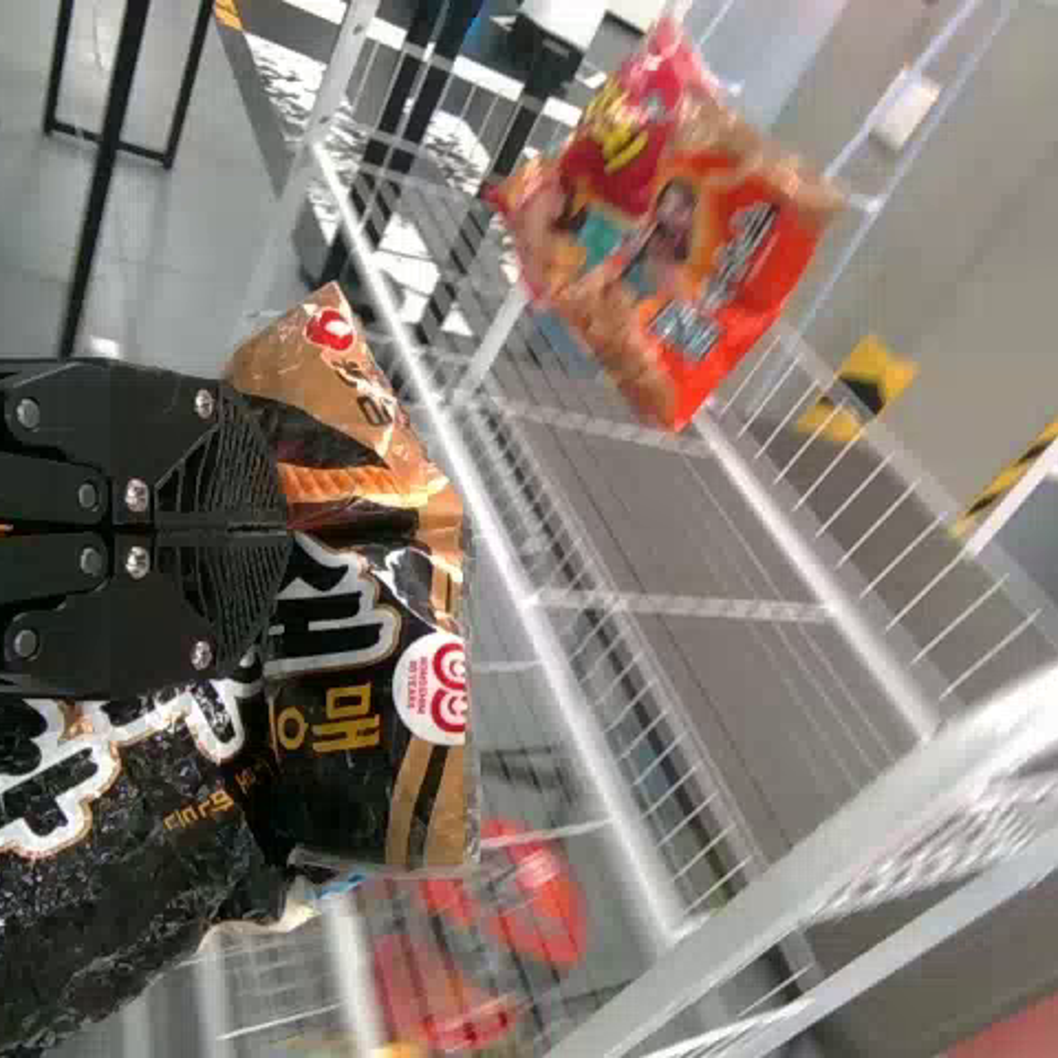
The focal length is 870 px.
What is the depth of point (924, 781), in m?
0.243
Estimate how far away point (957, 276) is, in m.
1.591
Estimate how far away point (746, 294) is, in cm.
60.9
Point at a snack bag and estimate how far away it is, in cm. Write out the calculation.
Position in the image: (668, 232)
Opposite edges: (572, 323), (759, 136)
Apparent size = √((759 - 572)² + (323 - 136)²) = 264 px
Physical size ≈ 19.3 cm
Distance = focal length × physical size / apparent size = 870 × 19.3 / 264 = 63.6 cm
